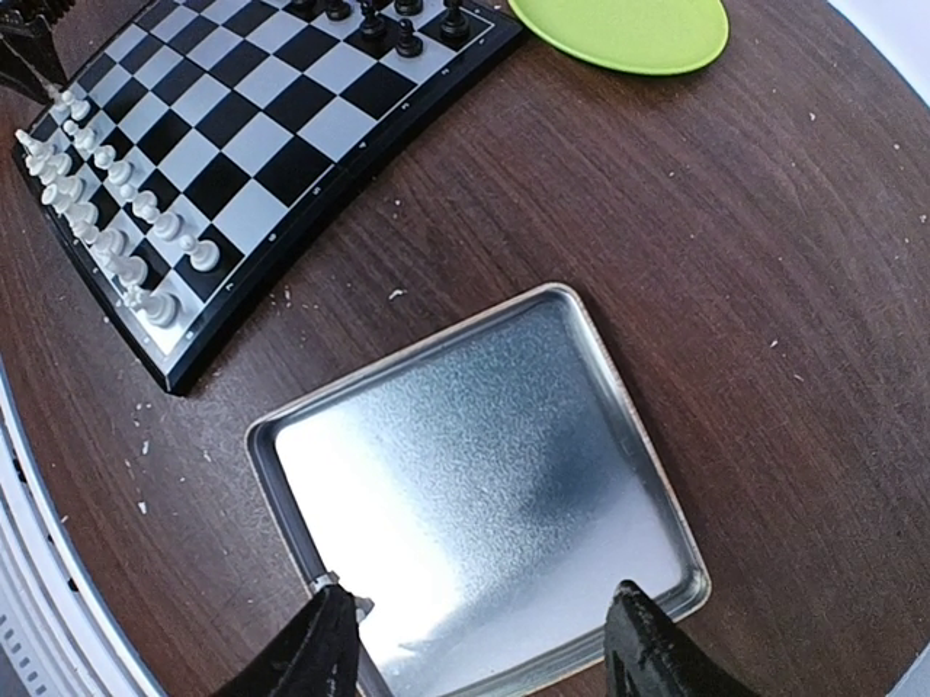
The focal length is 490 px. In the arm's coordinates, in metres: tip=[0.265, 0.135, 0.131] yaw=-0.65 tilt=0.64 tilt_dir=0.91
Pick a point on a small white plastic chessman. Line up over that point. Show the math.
Small white plastic chessman: pixel (160, 305)
Spot straight below the gripper: (477, 528)
Gap right in the picture ≈ -0.155 m
Gap up in the picture ≈ 0.101 m
Picture right, in the arm's axes = (cos(yaw), sin(yaw)) = (cos(-0.65), sin(-0.65)) = (0.796, -0.605)
Picture up, in the arm's axes = (-sin(yaw), cos(yaw)) = (0.605, 0.796)
Move = gap right × picture right + gap up × picture up = -0.155 × (0.796, -0.605) + 0.101 × (0.605, 0.796) = (-0.062, 0.174) m
New position = tip + move = (0.265, 0.135) + (-0.062, 0.174) = (0.203, 0.309) m
Distance to move = √((-0.062)² + 0.174²) = 0.185 m
Already lined up (within 0.02 m)? 0.185 ≥ 0.02, so no
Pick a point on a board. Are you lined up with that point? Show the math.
Board: pixel (253, 112)
Spot straight below the gripper: (477, 528)
Gap right in the picture ≈ -0.122 m
Gap up in the picture ≈ 0.215 m
Picture right, in the arm's axes = (cos(yaw), sin(yaw)) = (cos(-0.65), sin(-0.65)) = (0.796, -0.605)
Picture up, in the arm's axes = (-sin(yaw), cos(yaw)) = (0.605, 0.796)
Move = gap right × picture right + gap up × picture up = -0.122 × (0.796, -0.605) + 0.215 × (0.605, 0.796) = (0.033, 0.245) m
New position = tip + move = (0.265, 0.135) + (0.033, 0.245) = (0.298, 0.380) m
Distance to move = √(0.033² + 0.245²) = 0.247 m
Lined up (within 0.02 m)? 0.247 ≥ 0.02, so no
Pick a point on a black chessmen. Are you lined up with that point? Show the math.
Black chessmen: pixel (409, 42)
Spot straight below the gripper: (477, 528)
Gap right in the picture ≈ -0.034 m
Gap up in the picture ≈ 0.250 m
Picture right, in the arm's axes = (cos(yaw), sin(yaw)) = (cos(-0.65), sin(-0.65)) = (0.796, -0.605)
Picture up, in the arm's axes = (-sin(yaw), cos(yaw)) = (0.605, 0.796)
Move = gap right × picture right + gap up × picture up = -0.034 × (0.796, -0.605) + 0.250 × (0.605, 0.796) = (0.124, 0.220) m
New position = tip + move = (0.265, 0.135) + (0.124, 0.220) = (0.389, 0.355) m
Distance to move = √(0.124² + 0.220²) = 0.253 m
Lined up (within 0.02 m)? 0.253 ≥ 0.02, so no
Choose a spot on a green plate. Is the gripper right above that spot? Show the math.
Green plate: pixel (650, 37)
Spot straight below the gripper: (477, 528)
Gap right in the picture ≈ 0.114 m
Gap up in the picture ≈ 0.279 m
Picture right, in the arm's axes = (cos(yaw), sin(yaw)) = (cos(-0.65), sin(-0.65)) = (0.796, -0.605)
Picture up, in the arm's axes = (-sin(yaw), cos(yaw)) = (0.605, 0.796)
Move = gap right × picture right + gap up × picture up = 0.114 × (0.796, -0.605) + 0.279 × (0.605, 0.796) = (0.260, 0.153) m
New position = tip + move = (0.265, 0.135) + (0.260, 0.153) = (0.525, 0.288) m
Distance to move = √(0.260² + 0.153²) = 0.302 m
Lined up (within 0.02 m)? 0.302 ≥ 0.02, so no
